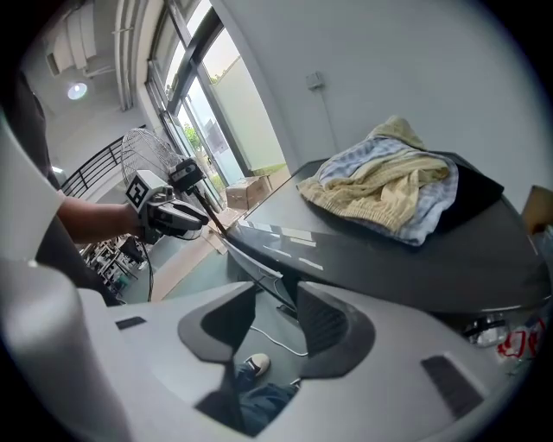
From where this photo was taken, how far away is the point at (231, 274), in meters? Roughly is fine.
Roughly 1.35 m.
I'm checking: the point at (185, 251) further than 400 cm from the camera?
No.
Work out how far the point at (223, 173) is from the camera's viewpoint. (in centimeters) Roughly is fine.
Roughly 219 cm.
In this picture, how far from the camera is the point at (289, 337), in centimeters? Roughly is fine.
Roughly 68 cm.
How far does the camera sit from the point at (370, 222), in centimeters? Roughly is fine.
Roughly 14 cm.
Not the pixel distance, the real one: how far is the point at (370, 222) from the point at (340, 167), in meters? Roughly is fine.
Roughly 0.13 m.
